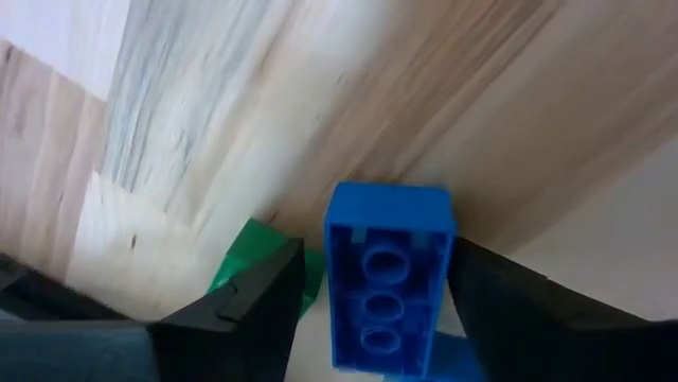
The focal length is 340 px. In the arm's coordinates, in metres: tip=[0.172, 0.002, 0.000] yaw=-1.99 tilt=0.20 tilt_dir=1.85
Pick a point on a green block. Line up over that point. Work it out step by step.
Green block: pixel (257, 242)
Where the gripper would land: (373, 254)
Gap right in the picture ~ -0.040 m
Gap up in the picture ~ -0.001 m
Picture right, in the arm's axes = (cos(yaw), sin(yaw)) = (cos(-1.99), sin(-1.99)) = (-0.407, -0.913)
Picture up, in the arm's axes = (-sin(yaw), cos(yaw)) = (0.913, -0.407)
Move = gap right * picture right + gap up * picture up = -0.040 * (-0.407, -0.913) + (-0.001) * (0.913, -0.407) = (0.015, 0.037) m
New position = tip + move = (0.172, 0.002) + (0.015, 0.037) = (0.187, 0.039) m
Distance to move = sqrt(0.015**2 + 0.037**2) = 0.040 m
Lined up before moving (within 0.02 m)? 0.040 >= 0.02, so no
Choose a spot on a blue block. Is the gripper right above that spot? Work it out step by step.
Blue block: pixel (389, 222)
Where the gripper would land: (373, 254)
Gap right in the picture ~ 0.005 m
Gap up in the picture ~ 0.021 m
Picture right, in the arm's axes = (cos(yaw), sin(yaw)) = (cos(-1.99), sin(-1.99)) = (-0.407, -0.913)
Picture up, in the arm's axes = (-sin(yaw), cos(yaw)) = (0.913, -0.407)
Move = gap right * picture right + gap up * picture up = 0.005 * (-0.407, -0.913) + 0.021 * (0.913, -0.407) = (0.017, -0.013) m
New position = tip + move = (0.172, 0.002) + (0.017, -0.013) = (0.189, -0.011) m
Distance to move = sqrt(0.017**2 + (-0.013)**2) = 0.021 m
Lined up (within 0.02 m)? 0.021 >= 0.02, so no
